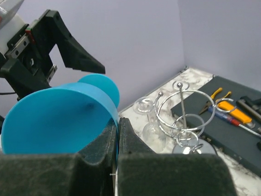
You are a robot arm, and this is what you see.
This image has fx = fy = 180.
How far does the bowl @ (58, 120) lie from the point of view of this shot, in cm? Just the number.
15.5

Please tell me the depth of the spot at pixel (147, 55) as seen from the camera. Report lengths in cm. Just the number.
89.1

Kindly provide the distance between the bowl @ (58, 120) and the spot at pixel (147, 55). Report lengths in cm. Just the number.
78.4

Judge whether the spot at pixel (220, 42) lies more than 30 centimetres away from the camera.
Yes.

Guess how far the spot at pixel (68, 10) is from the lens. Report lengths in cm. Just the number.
62.9

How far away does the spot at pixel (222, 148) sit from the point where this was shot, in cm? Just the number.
57.8

